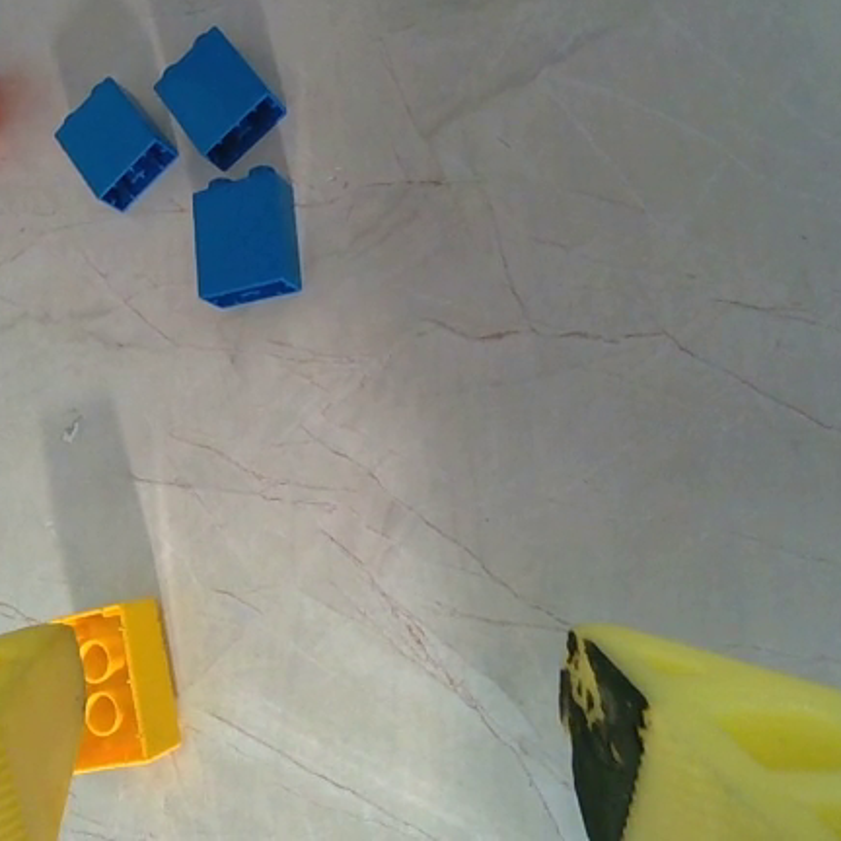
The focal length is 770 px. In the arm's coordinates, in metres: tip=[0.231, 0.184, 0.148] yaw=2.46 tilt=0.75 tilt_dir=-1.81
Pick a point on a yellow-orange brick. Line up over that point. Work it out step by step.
Yellow-orange brick: pixel (121, 688)
Going straight down, the gripper lands at: (497, 590)
Error right in the image ~ -0.115 m
Error up in the image ~ -0.031 m
Image right, in the arm's axes = (cos(yaw), sin(yaw)) = (cos(2.46), sin(2.46)) = (-0.777, 0.630)
Image up, in the arm's axes = (-sin(yaw), cos(yaw)) = (-0.630, -0.777)
Move = error right * image right + error up * image up = -0.115 * (-0.777, 0.630) + (-0.031) * (-0.630, -0.777) = (0.109, -0.048) m
Goal = tip + move = (0.231, 0.184) + (0.109, -0.048) = (0.340, 0.136) m
Distance to move = sqrt(0.109**2 + (-0.048)**2) = 0.119 m
Lined up to begin with (within 0.02 m)? 0.119 >= 0.02, so no
